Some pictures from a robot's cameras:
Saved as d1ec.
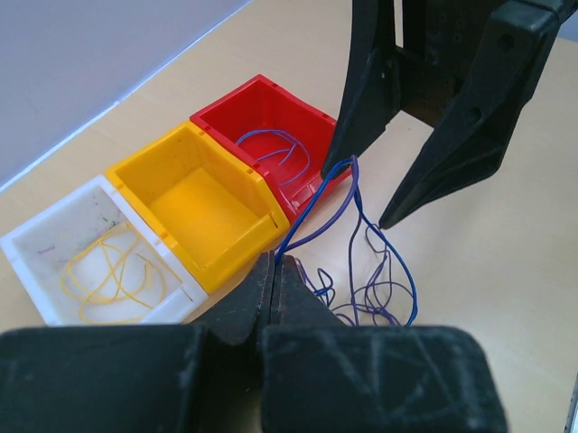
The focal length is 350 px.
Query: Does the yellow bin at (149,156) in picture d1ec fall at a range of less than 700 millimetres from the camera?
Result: yep
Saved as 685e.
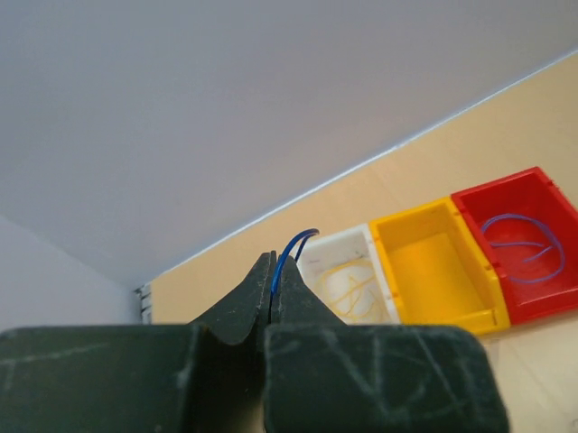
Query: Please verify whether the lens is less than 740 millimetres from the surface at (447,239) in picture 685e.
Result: yep
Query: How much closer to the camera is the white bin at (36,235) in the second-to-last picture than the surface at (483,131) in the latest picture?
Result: 267 millimetres
